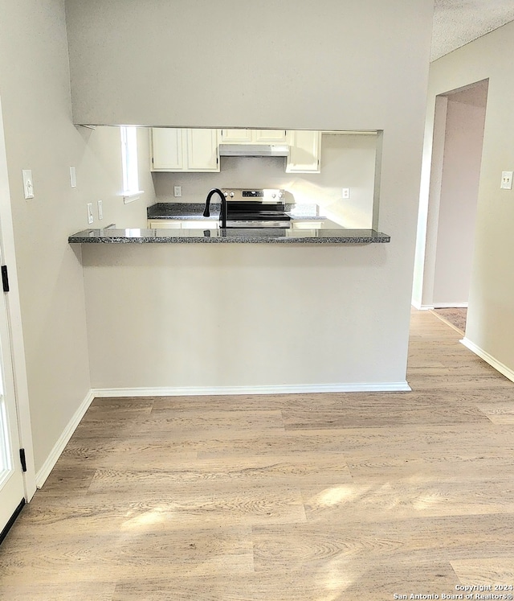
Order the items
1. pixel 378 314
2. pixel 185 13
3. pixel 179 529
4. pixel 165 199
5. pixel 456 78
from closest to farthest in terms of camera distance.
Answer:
pixel 179 529 → pixel 185 13 → pixel 378 314 → pixel 456 78 → pixel 165 199

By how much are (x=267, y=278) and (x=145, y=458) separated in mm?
1279

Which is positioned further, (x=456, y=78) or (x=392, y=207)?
(x=456, y=78)

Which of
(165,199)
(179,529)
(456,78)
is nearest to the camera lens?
(179,529)

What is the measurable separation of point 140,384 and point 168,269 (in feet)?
2.53

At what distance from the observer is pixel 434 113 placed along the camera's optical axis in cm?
483

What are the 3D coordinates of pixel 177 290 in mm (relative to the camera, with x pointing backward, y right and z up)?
(-3133, -491, 60)

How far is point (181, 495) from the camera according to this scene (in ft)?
7.41

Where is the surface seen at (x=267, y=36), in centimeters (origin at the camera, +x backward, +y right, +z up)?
(-281, 6, 147)

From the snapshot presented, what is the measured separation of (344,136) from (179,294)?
10.5ft

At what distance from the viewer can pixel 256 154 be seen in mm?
5004

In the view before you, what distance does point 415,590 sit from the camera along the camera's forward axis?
1742 mm

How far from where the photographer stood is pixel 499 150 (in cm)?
369

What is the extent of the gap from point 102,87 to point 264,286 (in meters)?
1.46

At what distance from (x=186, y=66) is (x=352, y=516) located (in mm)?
2447

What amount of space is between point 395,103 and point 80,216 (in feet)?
6.41

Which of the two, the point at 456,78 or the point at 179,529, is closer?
the point at 179,529

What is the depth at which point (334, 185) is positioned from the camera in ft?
18.1

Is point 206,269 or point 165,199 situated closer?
point 206,269

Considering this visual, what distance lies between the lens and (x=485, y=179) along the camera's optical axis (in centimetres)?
391

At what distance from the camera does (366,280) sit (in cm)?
322

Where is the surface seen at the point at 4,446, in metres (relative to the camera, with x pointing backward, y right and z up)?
(-2.01, -1.01, -0.58)

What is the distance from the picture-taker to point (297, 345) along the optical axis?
10.7ft
